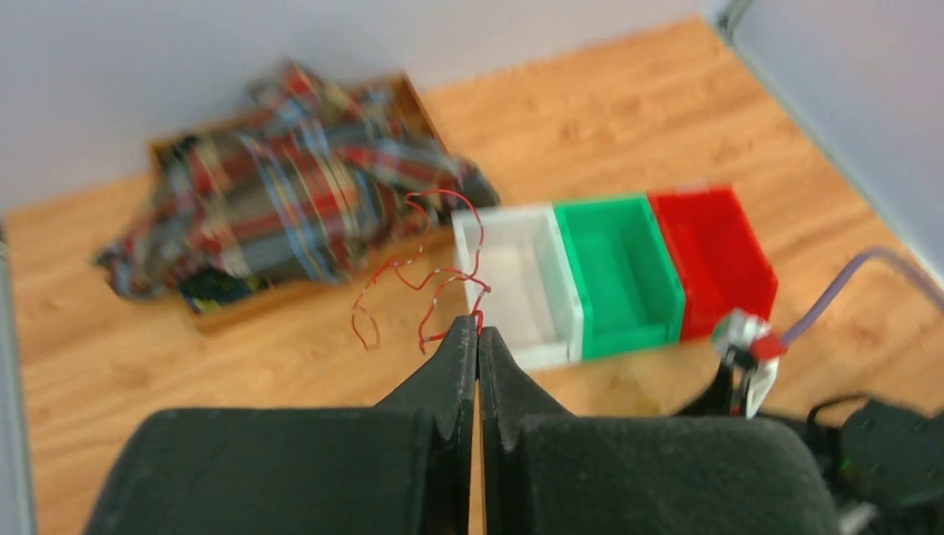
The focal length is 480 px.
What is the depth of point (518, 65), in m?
0.775
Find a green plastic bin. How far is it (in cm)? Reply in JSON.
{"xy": [630, 292], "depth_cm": 61.9}
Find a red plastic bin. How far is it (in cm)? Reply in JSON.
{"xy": [723, 266], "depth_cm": 62.8}
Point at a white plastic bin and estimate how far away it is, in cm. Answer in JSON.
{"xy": [532, 309], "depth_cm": 59.7}
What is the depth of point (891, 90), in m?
0.711
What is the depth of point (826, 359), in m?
0.606
